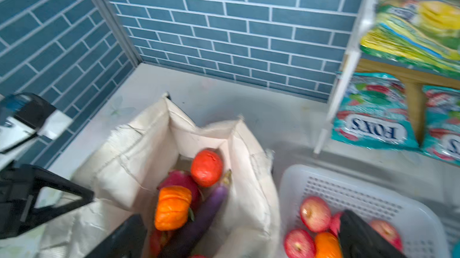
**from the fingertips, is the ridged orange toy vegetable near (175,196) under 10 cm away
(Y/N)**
N

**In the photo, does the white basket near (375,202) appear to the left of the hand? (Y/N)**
N

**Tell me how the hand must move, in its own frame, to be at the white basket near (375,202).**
right: 26.4 cm; down: 23.6 cm; forward: 20.1 cm

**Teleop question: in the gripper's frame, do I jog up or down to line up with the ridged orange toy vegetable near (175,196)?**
down

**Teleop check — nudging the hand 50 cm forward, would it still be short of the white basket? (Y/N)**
N

